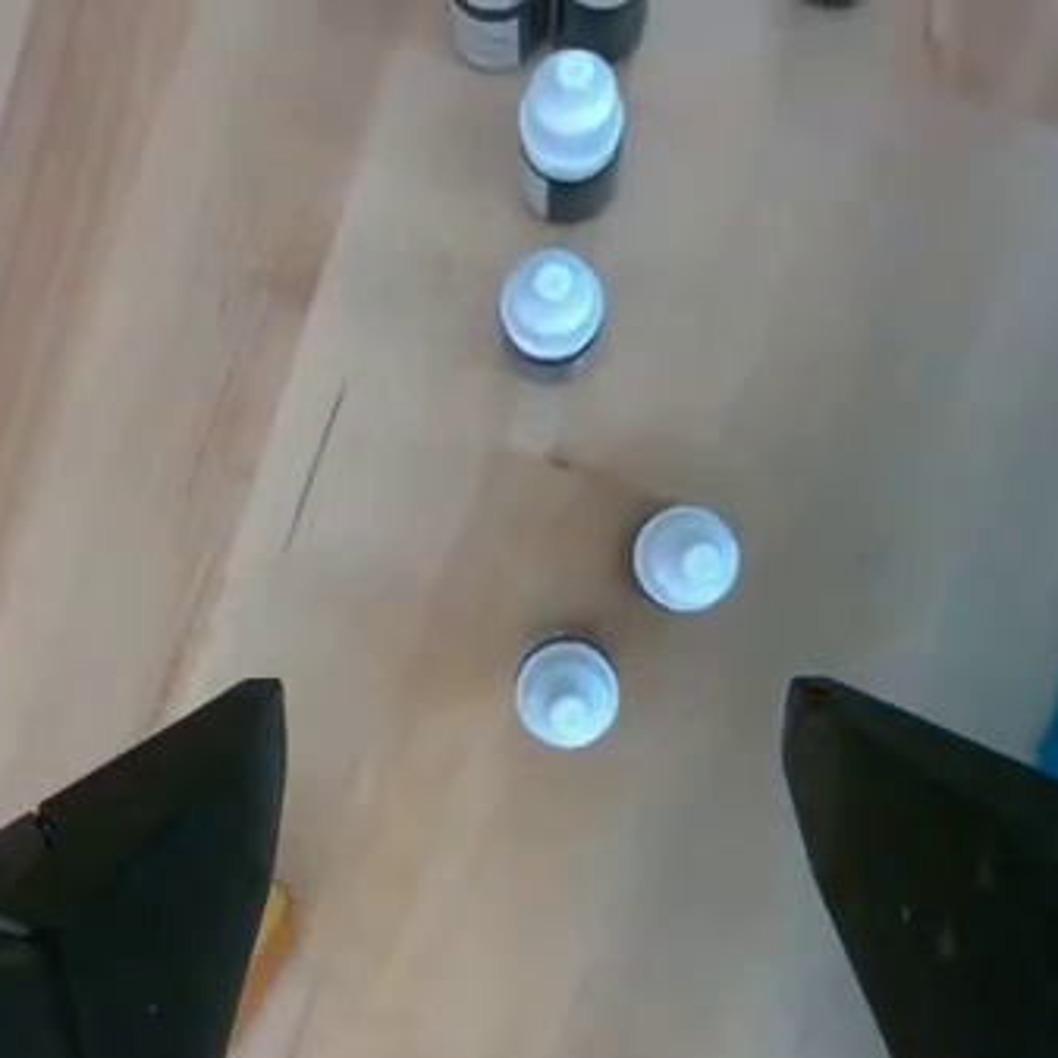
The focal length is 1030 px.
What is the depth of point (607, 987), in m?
0.208
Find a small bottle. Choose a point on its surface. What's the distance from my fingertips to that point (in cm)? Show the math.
Where the fingertips would meet: pixel (561, 738), depth ≈ 10.9 cm
Small bottle: pixel (569, 114), depth ≈ 16.6 cm
Ahead = object depth − fingertip depth = 16.6 − 10.9 = 5.7 cm
Right of the fingertips ≈ 0.7 cm
Down from the fingertips ≈ -9.2 cm
Total distance = √(ahead² + right² + down²) = √(5.7² + 0.7² + (-9.2)²) = 10.8 cm
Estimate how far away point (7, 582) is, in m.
0.217
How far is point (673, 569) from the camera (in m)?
0.166
